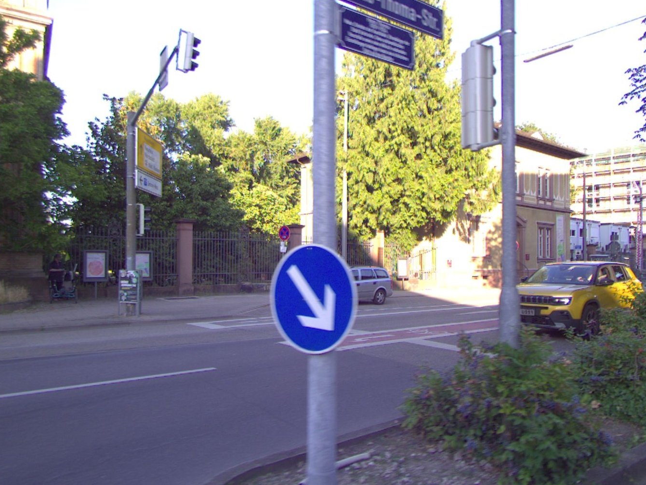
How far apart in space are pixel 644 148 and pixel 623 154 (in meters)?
2.76

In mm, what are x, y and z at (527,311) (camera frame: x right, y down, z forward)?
(4113, 1350, 9759)

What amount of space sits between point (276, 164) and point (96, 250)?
3871 centimetres

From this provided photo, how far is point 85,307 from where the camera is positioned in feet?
45.8

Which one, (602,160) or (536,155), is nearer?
(536,155)

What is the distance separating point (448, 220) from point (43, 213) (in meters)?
23.0

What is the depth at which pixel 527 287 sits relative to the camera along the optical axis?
9.86 metres

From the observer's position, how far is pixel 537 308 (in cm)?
960

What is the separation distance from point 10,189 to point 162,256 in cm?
808

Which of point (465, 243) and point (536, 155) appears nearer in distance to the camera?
point (465, 243)

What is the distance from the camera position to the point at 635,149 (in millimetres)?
76262

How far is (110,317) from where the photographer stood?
40.0 feet

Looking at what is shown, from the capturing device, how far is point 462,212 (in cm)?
3116

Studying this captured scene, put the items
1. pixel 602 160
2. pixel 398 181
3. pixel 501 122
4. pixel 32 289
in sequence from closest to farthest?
pixel 501 122 → pixel 32 289 → pixel 398 181 → pixel 602 160

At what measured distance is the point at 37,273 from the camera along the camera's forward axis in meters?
16.2

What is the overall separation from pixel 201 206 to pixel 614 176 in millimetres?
76318

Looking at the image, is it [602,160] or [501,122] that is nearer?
[501,122]

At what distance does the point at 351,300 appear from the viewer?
247cm

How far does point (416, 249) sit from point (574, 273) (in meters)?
19.3

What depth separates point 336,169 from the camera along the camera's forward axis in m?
27.3

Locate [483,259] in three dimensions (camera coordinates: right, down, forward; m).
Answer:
(10.86, 1.14, 32.62)

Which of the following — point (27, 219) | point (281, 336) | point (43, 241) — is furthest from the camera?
point (43, 241)

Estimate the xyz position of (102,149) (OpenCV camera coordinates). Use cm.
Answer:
(-1022, -411, 2161)
